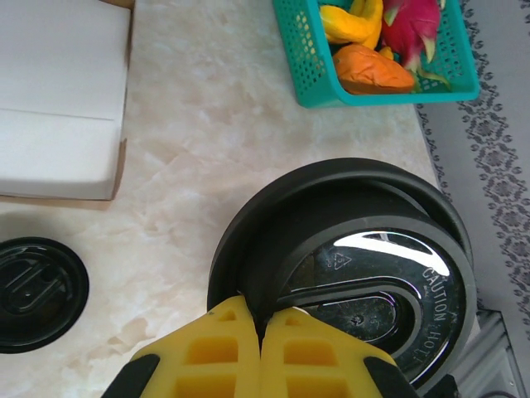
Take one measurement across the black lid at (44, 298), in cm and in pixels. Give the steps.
True size: about 8.6 cm
Endpoints: (44, 238), (44, 345)
Size in pixels = 345 - 238 = 107 px
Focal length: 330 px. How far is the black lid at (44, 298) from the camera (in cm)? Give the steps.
Depth = focal length * true size / size in pixels = 330 * 8.6 / 107 = 26.5 cm
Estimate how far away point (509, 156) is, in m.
0.591
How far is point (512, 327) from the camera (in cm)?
66.0
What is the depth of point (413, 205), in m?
0.098
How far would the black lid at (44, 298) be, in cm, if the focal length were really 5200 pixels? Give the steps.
Depth = focal length * true size / size in pixels = 5200 * 8.6 / 107 = 417.9 cm
